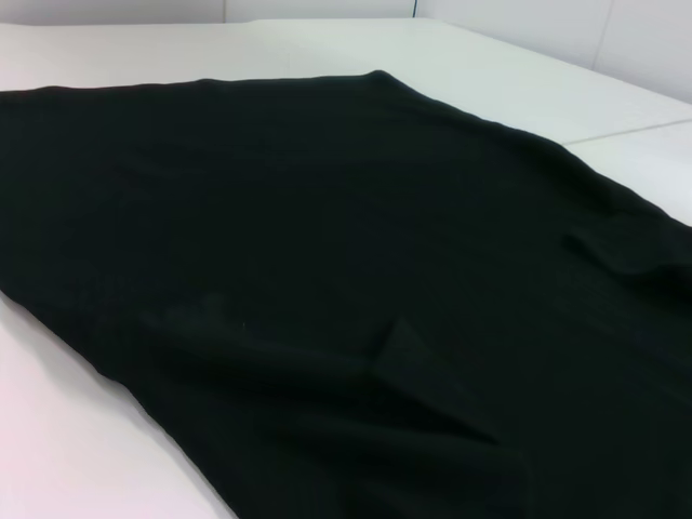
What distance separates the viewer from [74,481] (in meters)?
0.27

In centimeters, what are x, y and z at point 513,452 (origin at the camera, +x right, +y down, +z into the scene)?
(7.9, 8.6, 30.1)

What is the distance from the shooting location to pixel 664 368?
37.6 centimetres

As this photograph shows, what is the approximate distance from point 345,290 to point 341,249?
52 mm

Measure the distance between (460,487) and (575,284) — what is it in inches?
8.35

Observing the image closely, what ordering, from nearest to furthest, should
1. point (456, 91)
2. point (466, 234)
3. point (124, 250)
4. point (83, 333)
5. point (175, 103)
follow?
1. point (83, 333)
2. point (124, 250)
3. point (466, 234)
4. point (175, 103)
5. point (456, 91)

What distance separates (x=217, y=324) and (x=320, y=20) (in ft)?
2.85

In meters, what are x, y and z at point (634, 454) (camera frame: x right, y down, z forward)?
(0.139, 0.090, 0.312)

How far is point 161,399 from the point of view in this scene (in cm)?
30.8

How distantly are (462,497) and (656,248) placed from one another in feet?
1.02

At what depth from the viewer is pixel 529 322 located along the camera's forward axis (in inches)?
15.72

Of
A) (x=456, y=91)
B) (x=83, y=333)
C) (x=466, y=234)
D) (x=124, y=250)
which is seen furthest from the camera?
(x=456, y=91)

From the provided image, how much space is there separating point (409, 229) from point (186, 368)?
219 millimetres

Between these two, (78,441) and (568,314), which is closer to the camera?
(78,441)

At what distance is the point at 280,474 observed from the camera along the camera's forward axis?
27.9 cm

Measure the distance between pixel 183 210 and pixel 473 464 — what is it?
0.901 ft

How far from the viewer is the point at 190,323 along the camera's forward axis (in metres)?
0.35

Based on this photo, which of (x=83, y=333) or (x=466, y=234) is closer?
(x=83, y=333)

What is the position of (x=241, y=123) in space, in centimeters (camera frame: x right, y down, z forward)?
(-9.3, -13.4, 63.3)

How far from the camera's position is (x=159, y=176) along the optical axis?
51.0 cm

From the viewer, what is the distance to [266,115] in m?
0.67

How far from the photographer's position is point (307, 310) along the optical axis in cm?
38.0
